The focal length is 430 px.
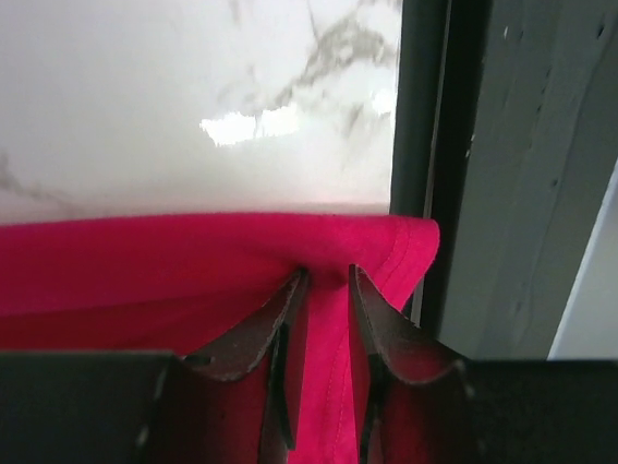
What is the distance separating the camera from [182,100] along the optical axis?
106 millimetres

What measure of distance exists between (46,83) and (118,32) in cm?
1.8

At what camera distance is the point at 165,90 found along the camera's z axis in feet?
0.337

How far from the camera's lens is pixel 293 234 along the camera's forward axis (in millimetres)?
135

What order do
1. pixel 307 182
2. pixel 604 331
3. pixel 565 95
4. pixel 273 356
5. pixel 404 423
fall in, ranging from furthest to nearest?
pixel 604 331 → pixel 565 95 → pixel 307 182 → pixel 273 356 → pixel 404 423

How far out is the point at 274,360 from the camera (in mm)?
91

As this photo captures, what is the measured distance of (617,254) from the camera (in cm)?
28.0

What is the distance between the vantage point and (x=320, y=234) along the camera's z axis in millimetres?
139

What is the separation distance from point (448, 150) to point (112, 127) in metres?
0.116

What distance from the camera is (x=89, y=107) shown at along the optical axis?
0.097 m

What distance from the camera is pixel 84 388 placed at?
0.033 meters

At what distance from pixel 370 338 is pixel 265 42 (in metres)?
0.078

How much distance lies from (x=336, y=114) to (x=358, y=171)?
0.89 inches

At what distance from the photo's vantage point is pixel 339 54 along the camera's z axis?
0.394ft

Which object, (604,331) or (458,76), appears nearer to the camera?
(458,76)

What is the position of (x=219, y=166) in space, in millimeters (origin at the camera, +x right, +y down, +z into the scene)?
(-24, -18, 118)

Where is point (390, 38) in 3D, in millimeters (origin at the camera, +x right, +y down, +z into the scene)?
(25, -58, 126)

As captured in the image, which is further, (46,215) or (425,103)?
(425,103)

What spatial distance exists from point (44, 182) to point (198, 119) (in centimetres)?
3.8

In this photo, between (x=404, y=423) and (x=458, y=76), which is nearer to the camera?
(x=404, y=423)

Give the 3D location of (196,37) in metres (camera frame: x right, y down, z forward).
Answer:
(-0.026, -0.046, 0.101)

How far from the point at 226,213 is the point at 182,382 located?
0.088 meters

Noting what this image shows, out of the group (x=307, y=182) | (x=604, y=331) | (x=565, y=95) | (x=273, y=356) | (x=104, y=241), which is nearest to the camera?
(x=273, y=356)
